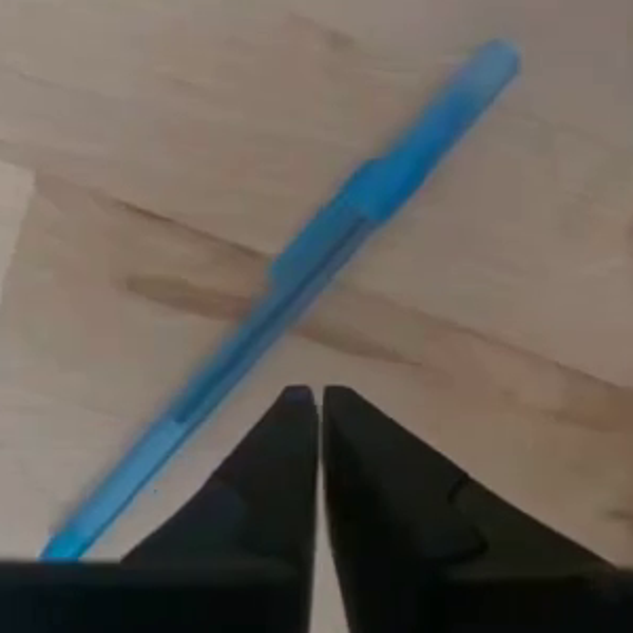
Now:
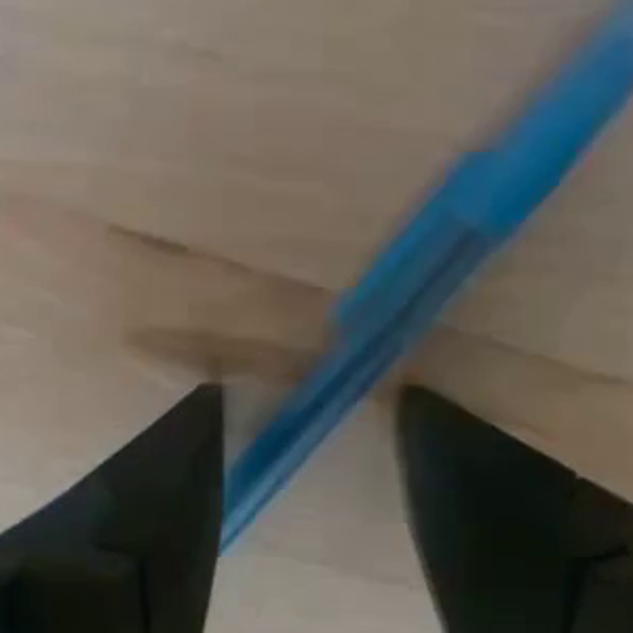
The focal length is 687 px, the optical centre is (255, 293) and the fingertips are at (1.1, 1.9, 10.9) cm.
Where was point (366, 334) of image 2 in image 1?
[289, 287]
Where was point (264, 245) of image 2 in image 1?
[221, 220]
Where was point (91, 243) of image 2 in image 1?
[101, 213]
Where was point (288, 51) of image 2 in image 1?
[239, 85]
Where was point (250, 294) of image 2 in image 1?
[210, 255]
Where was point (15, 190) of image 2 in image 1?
[49, 172]
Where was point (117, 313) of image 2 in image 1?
[116, 264]
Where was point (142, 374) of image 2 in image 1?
[131, 310]
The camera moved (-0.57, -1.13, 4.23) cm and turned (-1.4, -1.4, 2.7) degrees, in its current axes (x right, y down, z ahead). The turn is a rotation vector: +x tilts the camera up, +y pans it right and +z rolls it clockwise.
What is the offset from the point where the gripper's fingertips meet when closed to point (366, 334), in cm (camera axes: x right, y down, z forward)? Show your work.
Match in image 1: (289, 287)
Lens distortion: small
Corrected for the turn = (289, 287) rotated by (1.4, 1.4, -2.7) degrees = (305, 268)
Parallax in y = 268 - 334 = -66 px
Pixels from centre = 268 - 293 = -25 px
Depth = (focal length * move down - pixels from centre * move ahead) / parallax = (687 * (-1.13) - (-25) * 4.23) / (-66) = (-776.31 - (-105.75)) / (-66) = -670.56 / (-66) = 10.2 cm
Right of the camera = (x - centre x) * depth / focal length = (366 - 255) * 10.2 / 687 = 1.6 cm
Down from the camera = (y - centre y) * depth / focal length = (334 - 293) * 10.2 / 687 = 0.6 cm
Offset = (right, down, depth) - fingertips = (1.6, 0.6, 10.2) - (1.1, 1.9, 10.9) = (0.5, -1.3, -0.7) cm
Would closing now pinch that exact spot? maybe
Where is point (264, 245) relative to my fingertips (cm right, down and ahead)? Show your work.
Match in image 1: (221, 220)
Lens distortion: small
Corrected for the turn = (221, 220) rotated by (1.4, 1.4, -2.7) degrees = (234, 204)
Parallax in y = 204 - 245 = -41 px
Pixels from centre = 204 - 293 = -89 px
Depth = (focal length * move down - pixels from centre * move ahead) / parallax = (687 * (-1.13) - (-89) * 4.23) / (-41) = (-776.31 - (-376.47)) / (-41) = -399.84 / (-41) = 9.8 cm
Right of the camera = (x - centre x) * depth / focal length = (264 - 255) * 9.8 / 687 = 0.1 cm
Down from the camera = (y - centre y) * depth / focal length = (245 - 293) * 9.8 / 687 = -0.7 cm
Offset = (right, down, depth) - fingertips = (0.1, -0.7, 9.8) - (1.1, 1.9, 10.9) = (-1.0, -2.6, -1.1) cm
Would closing now pinch that exact spot? no
